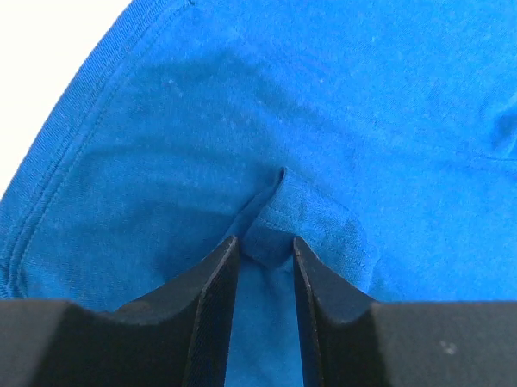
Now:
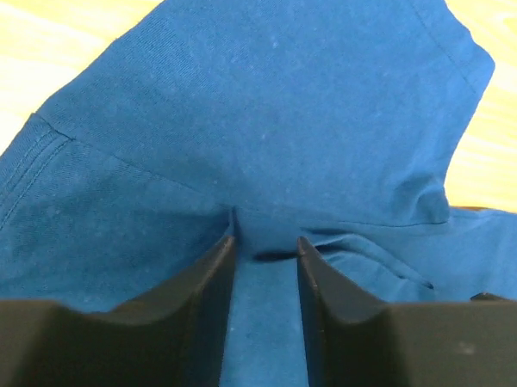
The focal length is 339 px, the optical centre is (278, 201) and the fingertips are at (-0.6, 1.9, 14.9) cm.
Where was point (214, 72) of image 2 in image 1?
out of view
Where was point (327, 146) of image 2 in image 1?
[433, 63]
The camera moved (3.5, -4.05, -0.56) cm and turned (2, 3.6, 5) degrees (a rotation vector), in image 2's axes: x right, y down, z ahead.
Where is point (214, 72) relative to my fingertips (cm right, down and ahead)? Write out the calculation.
Match in image 1: out of view, so can't triangulate
Depth by eye: about 15.1 cm
Right of the camera = (x - centre x) * depth / focal length = (214 - 278) * 15.1 / 339 = -2.9 cm
Down from the camera = (y - centre y) * depth / focal length = (72 - 201) * 15.1 / 339 = -5.7 cm
Offset = (right, down, depth) - fingertips = (-2.9, -5.7, 15.1) - (-0.6, 1.9, 14.9) = (-2.3, -7.6, 0.2) cm
Between the fingers? no
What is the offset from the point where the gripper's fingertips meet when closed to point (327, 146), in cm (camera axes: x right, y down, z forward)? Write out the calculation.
Match in image 1: (433, 63)
Lens distortion: small
Corrected for the turn = (433, 63) rotated by (-2, -3.6, -5) degrees = (395, 68)
Shift in y = 68 - 146 = -78 px
Pixels from centre = 68 - 201 = -133 px
Depth = (focal length * move down - pixels from centre * move ahead) / shift = (339 * (-4.05) - (-133) * (-0.56)) / (-78) = (-1372.95 - 74.48) / (-78) = -1447.43 / (-78) = 18.6 cm
Right of the camera = (x - centre x) * depth / focal length = (327 - 278) * 18.6 / 339 = 2.7 cm
Down from the camera = (y - centre y) * depth / focal length = (146 - 201) * 18.6 / 339 = -3.0 cm
Offset = (right, down, depth) - fingertips = (2.7, -3.0, 18.6) - (-0.6, 1.9, 14.9) = (3.3, -4.9, 3.7) cm
Between the fingers? no
